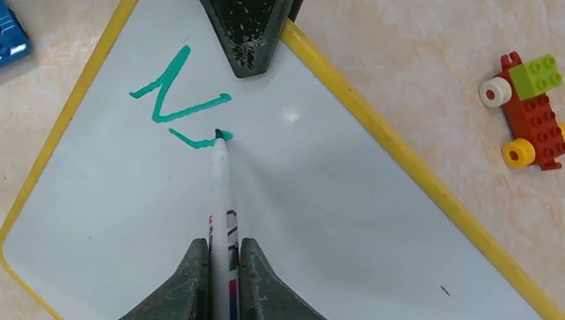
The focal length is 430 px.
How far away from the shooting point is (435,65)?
0.45 m

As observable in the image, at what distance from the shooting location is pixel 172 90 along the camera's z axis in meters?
0.18

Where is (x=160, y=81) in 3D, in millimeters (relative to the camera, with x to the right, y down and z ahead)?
(-52, -33, 180)

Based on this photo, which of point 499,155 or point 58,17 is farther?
point 499,155

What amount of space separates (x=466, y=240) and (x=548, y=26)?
1.389 ft

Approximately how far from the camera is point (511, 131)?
46.1cm

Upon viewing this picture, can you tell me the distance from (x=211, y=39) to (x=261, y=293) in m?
0.11

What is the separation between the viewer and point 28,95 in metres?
0.34

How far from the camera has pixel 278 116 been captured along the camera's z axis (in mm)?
169

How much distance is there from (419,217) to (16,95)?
0.33m

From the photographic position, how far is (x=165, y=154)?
0.644ft

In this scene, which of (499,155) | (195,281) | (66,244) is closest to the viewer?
(195,281)

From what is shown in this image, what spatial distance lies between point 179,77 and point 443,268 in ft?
0.43

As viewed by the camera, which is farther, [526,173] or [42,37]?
[526,173]

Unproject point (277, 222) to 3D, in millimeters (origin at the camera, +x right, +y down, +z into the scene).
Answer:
(-3, 28, 192)

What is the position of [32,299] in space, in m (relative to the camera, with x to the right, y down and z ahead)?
(-0.201, 0.112, 0.317)

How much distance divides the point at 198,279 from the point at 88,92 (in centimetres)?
13.8

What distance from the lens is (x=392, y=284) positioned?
7.30 inches

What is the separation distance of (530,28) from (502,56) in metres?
0.07

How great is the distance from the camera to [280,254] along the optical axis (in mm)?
200

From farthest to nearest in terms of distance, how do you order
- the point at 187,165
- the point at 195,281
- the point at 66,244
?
the point at 66,244 > the point at 187,165 > the point at 195,281

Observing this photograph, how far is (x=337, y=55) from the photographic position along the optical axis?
1.373 feet

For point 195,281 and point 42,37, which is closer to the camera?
point 195,281
